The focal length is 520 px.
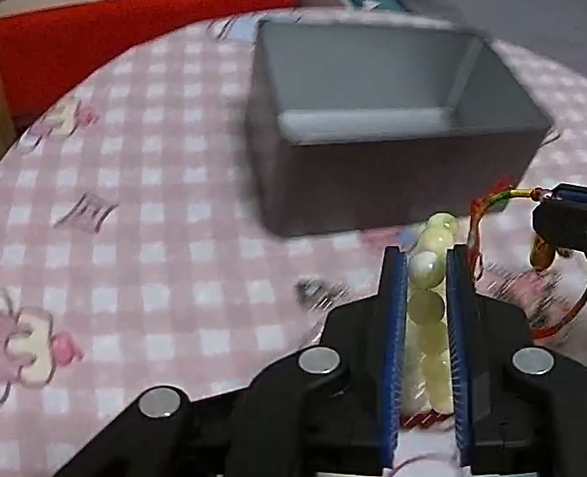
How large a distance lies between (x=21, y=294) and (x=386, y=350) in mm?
194

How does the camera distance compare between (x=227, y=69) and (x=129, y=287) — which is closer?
(x=129, y=287)

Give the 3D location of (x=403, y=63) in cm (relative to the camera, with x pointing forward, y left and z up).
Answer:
(29.4, -6.5, 10.6)

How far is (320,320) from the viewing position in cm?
23.2

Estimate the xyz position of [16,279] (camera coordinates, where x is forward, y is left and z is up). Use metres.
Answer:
(0.221, 0.133, -0.026)

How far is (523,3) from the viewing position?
91.8 cm

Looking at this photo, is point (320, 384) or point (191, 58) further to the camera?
point (191, 58)

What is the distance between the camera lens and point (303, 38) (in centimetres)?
26.8

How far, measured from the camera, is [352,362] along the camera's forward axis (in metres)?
0.088

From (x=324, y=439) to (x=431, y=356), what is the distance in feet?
0.190

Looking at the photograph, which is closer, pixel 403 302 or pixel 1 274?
pixel 403 302

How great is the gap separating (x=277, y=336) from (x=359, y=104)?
0.164 metres

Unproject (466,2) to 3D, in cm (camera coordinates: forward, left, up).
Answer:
(89.8, -32.9, 46.3)

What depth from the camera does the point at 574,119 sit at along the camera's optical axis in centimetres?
35.5

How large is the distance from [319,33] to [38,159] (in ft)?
0.572

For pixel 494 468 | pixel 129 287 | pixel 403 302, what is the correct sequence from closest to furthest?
pixel 494 468 → pixel 403 302 → pixel 129 287

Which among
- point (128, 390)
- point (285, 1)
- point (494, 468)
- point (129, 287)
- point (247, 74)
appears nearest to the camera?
point (494, 468)

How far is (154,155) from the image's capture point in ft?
0.918

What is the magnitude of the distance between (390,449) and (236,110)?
26.4 cm

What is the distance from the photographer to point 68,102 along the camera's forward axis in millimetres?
294

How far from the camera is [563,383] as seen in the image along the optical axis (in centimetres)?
7.1

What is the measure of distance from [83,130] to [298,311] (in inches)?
6.39

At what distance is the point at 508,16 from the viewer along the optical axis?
88.2 centimetres
